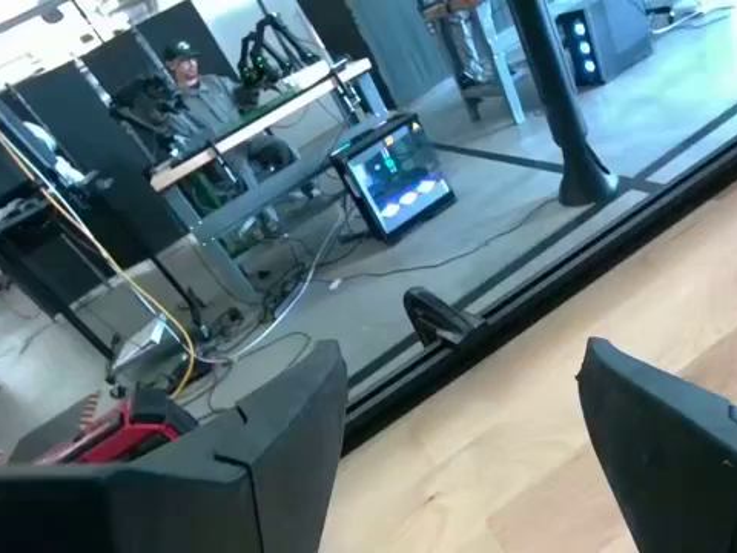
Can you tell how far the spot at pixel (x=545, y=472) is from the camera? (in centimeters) 22.4 centimeters
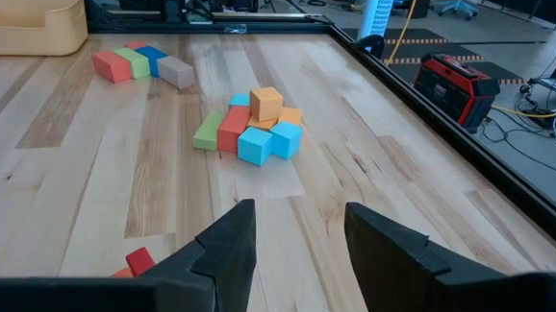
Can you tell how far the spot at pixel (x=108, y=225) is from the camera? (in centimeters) 27.5 centimeters
